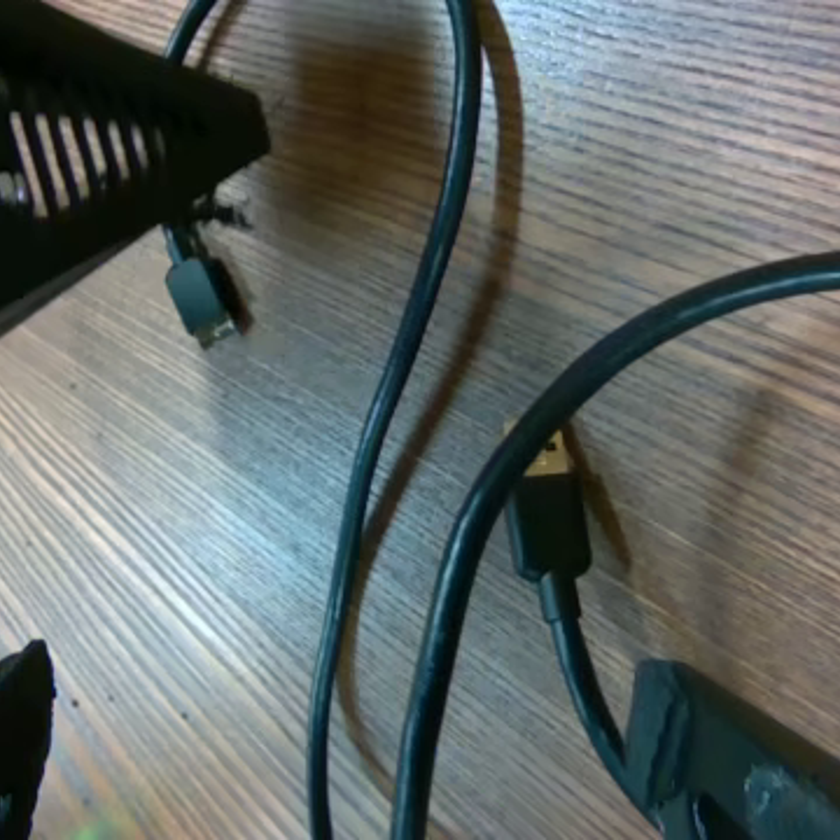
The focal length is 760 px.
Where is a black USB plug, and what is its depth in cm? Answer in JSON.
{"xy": [542, 512], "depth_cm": 14.9}
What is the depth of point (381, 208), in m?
0.181
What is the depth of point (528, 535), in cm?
14.8
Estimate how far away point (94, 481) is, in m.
0.274
